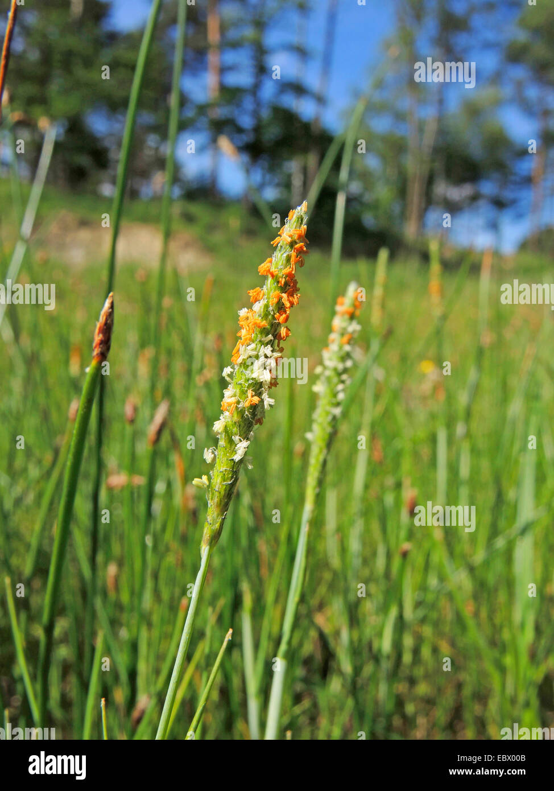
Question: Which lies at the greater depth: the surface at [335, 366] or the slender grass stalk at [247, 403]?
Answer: The surface at [335, 366].

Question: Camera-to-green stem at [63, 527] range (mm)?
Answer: Approx. 118 mm.

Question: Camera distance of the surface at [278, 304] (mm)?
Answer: Approx. 103 mm.

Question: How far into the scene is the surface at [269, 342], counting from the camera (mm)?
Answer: Approx. 103 mm.

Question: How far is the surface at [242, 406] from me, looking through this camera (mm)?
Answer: Approx. 105 mm.

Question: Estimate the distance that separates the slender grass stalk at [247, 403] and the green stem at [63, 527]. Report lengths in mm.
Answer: Approx. 40 mm.

